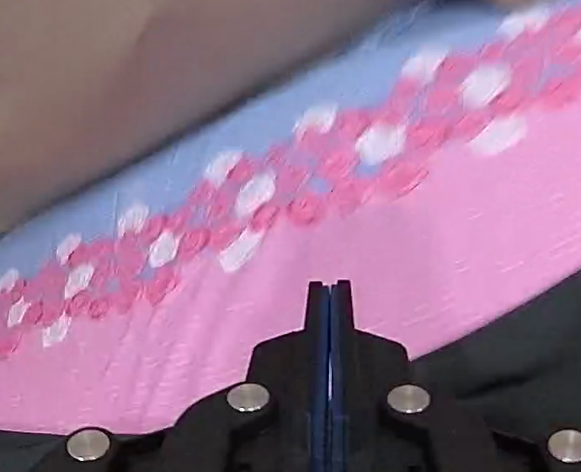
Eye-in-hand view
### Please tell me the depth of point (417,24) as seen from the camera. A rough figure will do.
Looks like 43 centimeters.

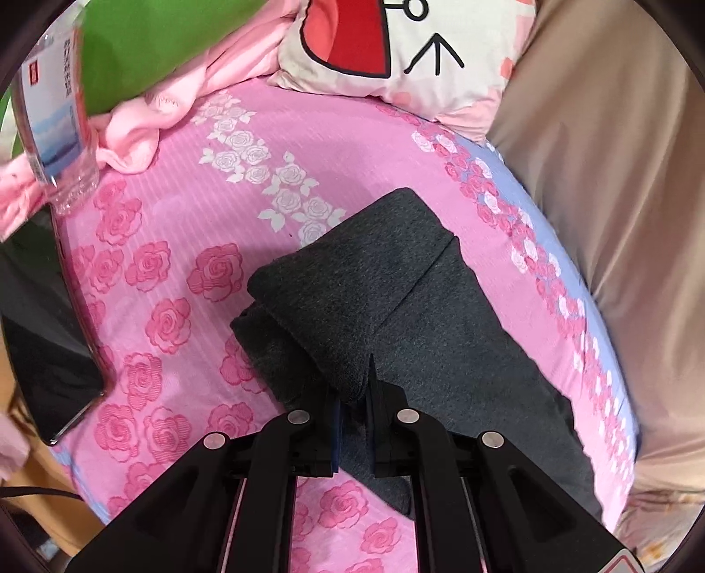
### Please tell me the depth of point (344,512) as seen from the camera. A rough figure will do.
Looks like 13 centimeters.

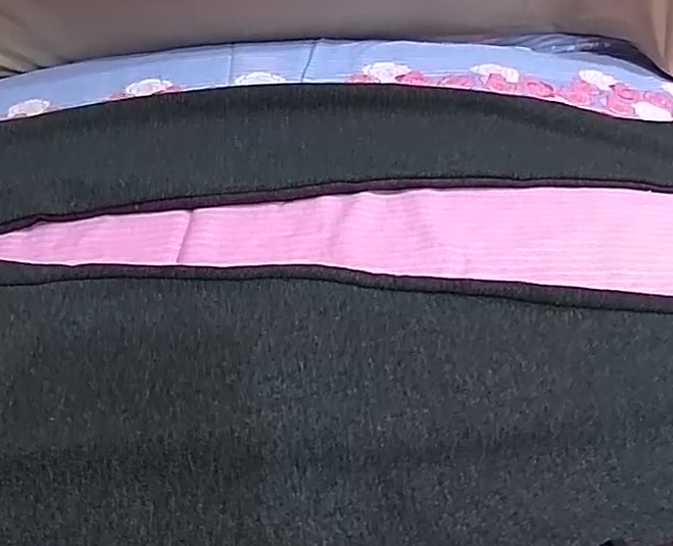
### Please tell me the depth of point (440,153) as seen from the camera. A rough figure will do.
Looks like 37 centimeters.

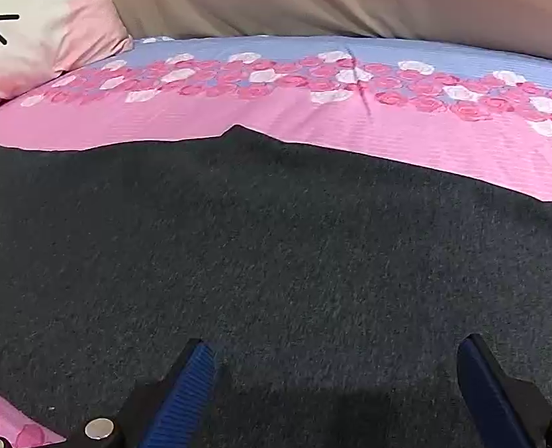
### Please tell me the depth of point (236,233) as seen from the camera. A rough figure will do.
Looks like 21 centimeters.

